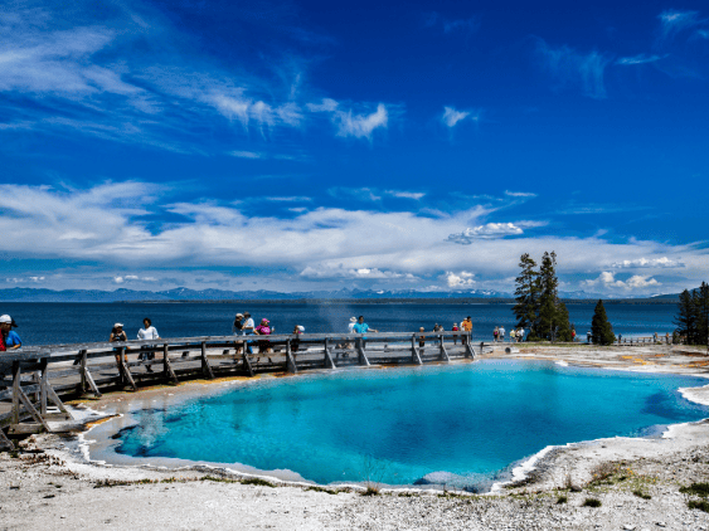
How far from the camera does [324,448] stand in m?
11.9

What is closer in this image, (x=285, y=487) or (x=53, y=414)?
(x=285, y=487)

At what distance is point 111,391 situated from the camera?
17.0m

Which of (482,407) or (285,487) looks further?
(482,407)

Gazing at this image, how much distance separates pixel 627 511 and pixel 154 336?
17.0 metres

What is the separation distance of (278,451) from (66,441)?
4.66 metres

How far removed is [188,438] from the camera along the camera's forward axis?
40.3 feet

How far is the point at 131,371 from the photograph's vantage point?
19121mm

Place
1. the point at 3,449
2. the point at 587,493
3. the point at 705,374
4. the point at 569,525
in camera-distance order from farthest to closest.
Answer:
the point at 705,374 > the point at 3,449 > the point at 587,493 > the point at 569,525

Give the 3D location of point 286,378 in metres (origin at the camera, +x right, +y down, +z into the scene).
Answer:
(-2.95, 4.95, 21.50)

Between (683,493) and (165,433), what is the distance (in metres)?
11.1

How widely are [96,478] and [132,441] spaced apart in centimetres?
315

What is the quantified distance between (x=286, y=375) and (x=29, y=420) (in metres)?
11.3

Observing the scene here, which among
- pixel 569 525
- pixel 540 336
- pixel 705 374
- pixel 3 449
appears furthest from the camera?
pixel 540 336

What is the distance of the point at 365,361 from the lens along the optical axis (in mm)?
25129

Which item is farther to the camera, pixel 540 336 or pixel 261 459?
pixel 540 336

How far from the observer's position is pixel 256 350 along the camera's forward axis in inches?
1036

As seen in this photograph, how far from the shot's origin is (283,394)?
60.3 ft

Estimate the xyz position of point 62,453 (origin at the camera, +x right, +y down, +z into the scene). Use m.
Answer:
(-5.89, 3.82, 10.12)

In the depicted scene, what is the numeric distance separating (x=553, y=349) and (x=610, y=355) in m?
4.62

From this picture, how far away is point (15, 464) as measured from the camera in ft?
30.1

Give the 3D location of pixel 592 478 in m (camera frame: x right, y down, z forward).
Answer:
(4.21, 3.78, 8.52)

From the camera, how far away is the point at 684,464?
29.0ft
